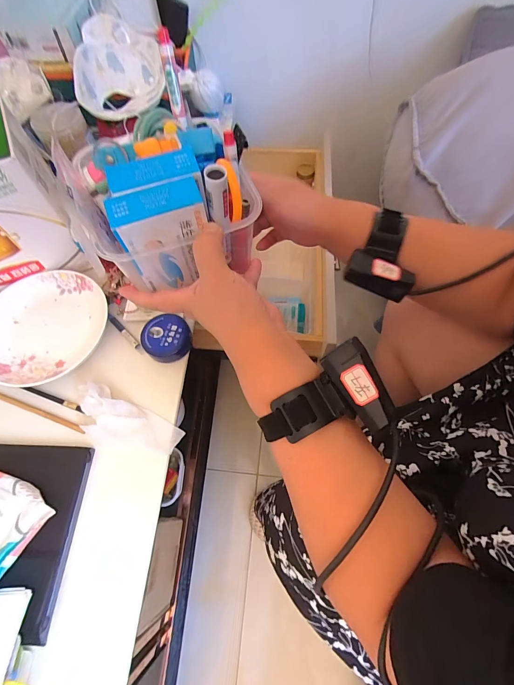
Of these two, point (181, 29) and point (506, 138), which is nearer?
point (506, 138)

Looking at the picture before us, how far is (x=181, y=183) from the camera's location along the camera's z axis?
0.26 meters

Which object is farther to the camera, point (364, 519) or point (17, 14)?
point (17, 14)

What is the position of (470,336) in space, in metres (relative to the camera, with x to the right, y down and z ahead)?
(0.261, -0.007, 0.390)

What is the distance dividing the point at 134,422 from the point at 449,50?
0.91 metres

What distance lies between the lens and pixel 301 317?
0.63m

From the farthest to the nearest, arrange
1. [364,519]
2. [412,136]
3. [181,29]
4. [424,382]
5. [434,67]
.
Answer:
[181,29] → [434,67] → [412,136] → [424,382] → [364,519]

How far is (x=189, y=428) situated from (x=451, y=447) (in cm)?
46.6

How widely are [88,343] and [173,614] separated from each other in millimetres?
458

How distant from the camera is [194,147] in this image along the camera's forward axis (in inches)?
11.03

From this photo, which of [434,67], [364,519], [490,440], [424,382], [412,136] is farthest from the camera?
[434,67]

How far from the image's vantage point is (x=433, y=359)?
1.419 feet

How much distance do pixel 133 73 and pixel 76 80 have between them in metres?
0.11

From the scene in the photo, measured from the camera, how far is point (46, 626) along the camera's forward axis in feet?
1.07

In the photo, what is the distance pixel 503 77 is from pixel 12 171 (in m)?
0.66

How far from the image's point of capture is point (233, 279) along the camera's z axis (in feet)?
0.83

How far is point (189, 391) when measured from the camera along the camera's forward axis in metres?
0.65

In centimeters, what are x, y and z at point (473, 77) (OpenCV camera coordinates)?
(31.2, -38.1, 46.2)

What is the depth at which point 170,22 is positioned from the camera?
762 millimetres

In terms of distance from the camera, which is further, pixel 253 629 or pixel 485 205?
pixel 253 629

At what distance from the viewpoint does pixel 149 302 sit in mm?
314

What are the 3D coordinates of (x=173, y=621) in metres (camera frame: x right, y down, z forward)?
(-0.136, 0.453, 0.517)

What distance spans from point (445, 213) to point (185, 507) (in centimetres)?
68.2
